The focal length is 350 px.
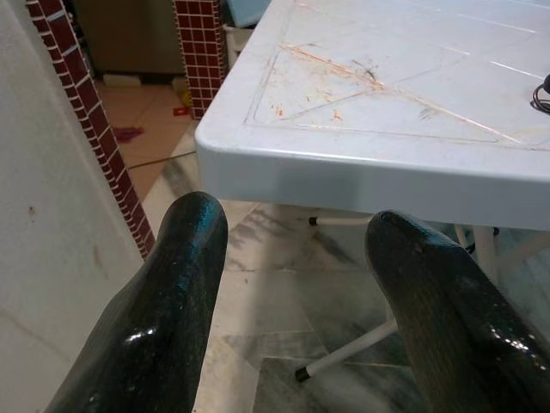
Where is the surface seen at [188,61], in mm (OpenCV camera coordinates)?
(-359, -569, 1375)

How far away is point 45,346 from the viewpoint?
60.1 cm

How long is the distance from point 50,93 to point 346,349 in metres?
0.78

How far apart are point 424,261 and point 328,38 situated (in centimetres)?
36.3

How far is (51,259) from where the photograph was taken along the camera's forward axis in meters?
0.61

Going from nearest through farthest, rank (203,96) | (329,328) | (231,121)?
1. (231,121)
2. (329,328)
3. (203,96)

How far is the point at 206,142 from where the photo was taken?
24.0 cm

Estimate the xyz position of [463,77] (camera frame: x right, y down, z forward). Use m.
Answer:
(0.167, -0.116, 0.313)

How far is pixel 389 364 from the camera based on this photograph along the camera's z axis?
84.4cm

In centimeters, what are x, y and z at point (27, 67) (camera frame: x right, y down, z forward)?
(-38.3, -20.9, 52.6)

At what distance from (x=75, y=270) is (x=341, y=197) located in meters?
0.63

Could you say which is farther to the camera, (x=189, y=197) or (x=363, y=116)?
(x=363, y=116)

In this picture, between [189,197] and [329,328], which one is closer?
[189,197]

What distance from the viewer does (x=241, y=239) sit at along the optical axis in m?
1.12

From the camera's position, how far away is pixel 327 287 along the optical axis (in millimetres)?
978

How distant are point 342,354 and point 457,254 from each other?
0.81 metres

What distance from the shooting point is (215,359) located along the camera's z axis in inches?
33.75

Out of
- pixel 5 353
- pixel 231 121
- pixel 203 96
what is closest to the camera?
pixel 231 121

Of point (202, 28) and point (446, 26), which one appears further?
point (202, 28)

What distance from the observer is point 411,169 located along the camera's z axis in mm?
224

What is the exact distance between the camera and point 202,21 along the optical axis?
4.198 feet

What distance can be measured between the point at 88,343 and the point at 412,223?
3.02 inches

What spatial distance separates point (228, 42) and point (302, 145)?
1.29 metres
